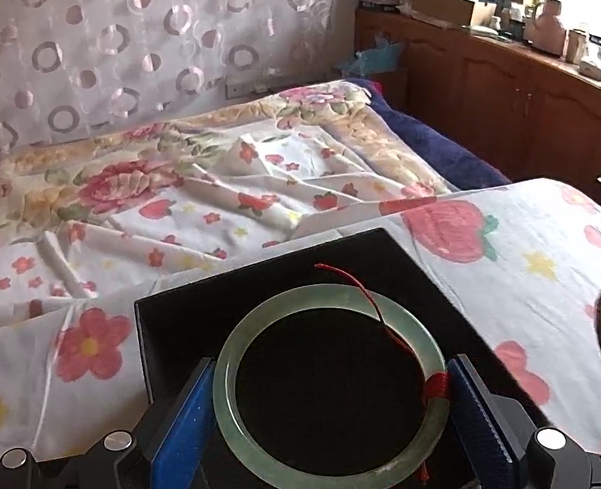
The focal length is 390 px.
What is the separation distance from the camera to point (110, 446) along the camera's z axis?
0.229ft

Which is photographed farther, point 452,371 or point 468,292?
point 468,292

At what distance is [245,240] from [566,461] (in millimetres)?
653

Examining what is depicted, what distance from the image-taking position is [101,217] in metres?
0.76

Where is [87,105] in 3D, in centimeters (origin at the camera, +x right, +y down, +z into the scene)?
(-102.0, -66.2, 156.1)

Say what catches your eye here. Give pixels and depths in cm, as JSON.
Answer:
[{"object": "open black box", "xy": [311, 402], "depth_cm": 17.7}]

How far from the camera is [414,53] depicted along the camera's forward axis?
5.276ft

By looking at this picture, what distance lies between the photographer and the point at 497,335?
8.19 inches

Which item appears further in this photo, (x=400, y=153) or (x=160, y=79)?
(x=160, y=79)

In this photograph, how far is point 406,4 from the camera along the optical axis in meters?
1.58

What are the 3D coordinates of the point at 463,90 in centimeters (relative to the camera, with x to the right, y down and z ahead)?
(66.9, -65.4, 143.5)

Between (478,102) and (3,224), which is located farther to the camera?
(478,102)

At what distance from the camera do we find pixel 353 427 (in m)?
0.17

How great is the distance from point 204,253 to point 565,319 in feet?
1.88

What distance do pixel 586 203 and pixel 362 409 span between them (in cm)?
32.4

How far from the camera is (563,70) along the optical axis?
3.253ft

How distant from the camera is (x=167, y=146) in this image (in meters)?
1.02

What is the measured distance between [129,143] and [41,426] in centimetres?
103.8
